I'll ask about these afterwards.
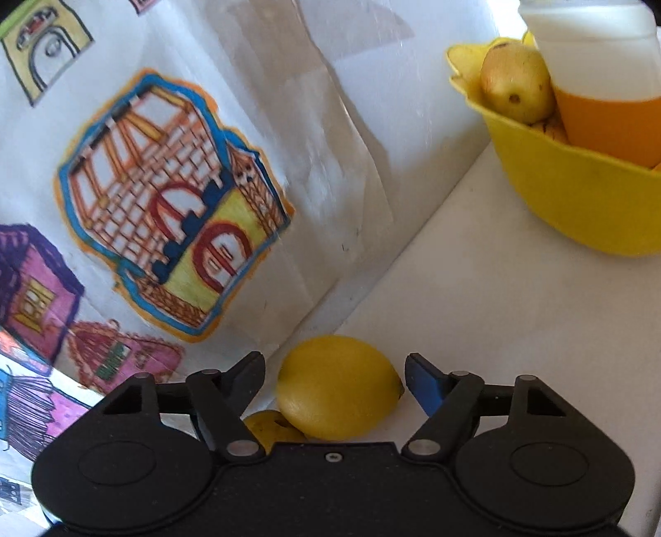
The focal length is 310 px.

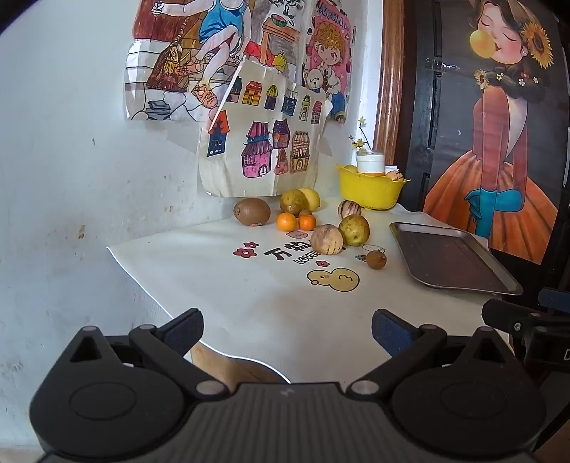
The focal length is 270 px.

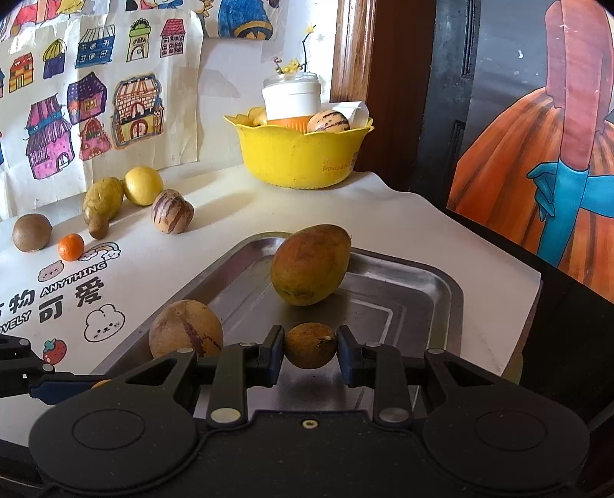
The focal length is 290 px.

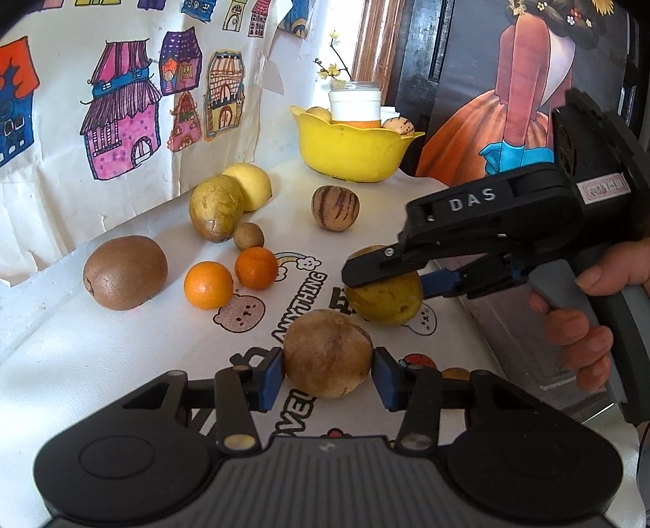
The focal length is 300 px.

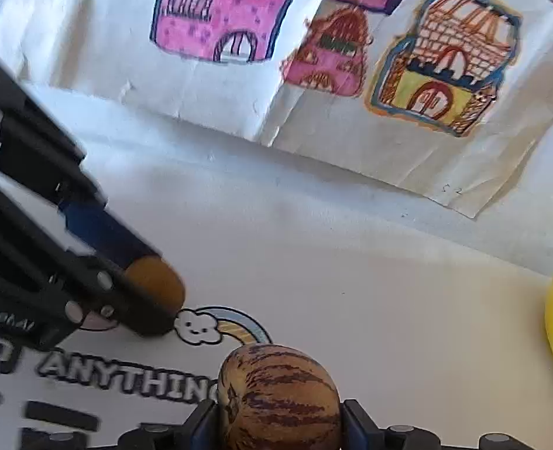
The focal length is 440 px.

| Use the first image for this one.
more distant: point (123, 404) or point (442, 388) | Point (442, 388) |
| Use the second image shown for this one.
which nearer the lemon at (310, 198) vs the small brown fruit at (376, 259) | The small brown fruit |
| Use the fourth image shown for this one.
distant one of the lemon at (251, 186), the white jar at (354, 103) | The white jar |
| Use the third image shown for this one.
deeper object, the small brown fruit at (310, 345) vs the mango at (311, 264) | The mango |
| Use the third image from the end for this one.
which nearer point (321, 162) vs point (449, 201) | Point (321, 162) |
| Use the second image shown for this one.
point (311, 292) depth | 28 centimeters |
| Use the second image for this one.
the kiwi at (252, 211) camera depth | 44 centimeters |
